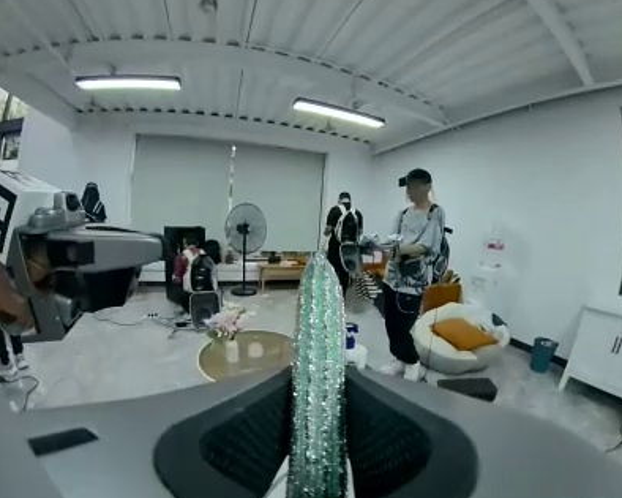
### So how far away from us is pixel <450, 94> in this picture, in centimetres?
~232.8 centimetres

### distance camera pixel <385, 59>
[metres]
~1.966 metres

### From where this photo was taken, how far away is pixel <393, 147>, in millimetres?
~4082 millimetres

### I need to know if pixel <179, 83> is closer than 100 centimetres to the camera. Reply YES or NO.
NO

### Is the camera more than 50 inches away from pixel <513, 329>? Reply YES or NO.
YES

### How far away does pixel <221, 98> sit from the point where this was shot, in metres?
~3.038 metres

